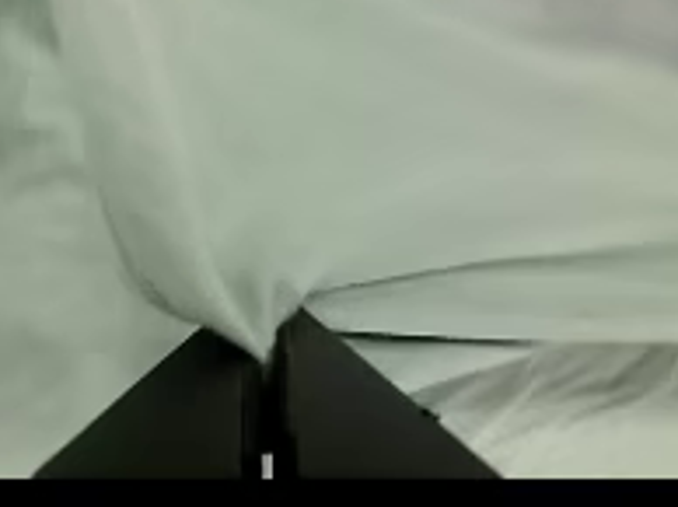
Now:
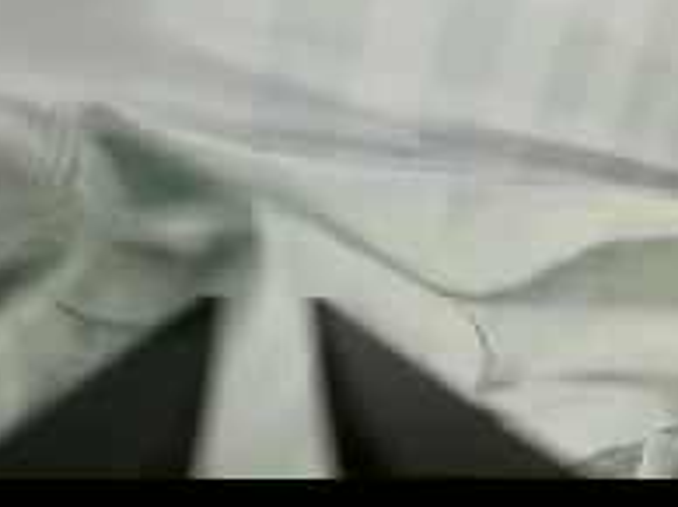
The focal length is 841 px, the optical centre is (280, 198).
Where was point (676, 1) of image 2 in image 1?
out of view
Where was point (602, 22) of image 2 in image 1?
out of view
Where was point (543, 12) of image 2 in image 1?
out of view
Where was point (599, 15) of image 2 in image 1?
out of view
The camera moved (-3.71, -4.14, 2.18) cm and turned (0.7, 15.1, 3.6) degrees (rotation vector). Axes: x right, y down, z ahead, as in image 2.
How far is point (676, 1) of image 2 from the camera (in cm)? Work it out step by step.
In image 1: out of view, so can't triangulate
Estimated depth ≈ 40.0 cm
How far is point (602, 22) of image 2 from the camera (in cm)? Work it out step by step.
In image 1: out of view, so can't triangulate
Estimated depth ≈ 36.1 cm
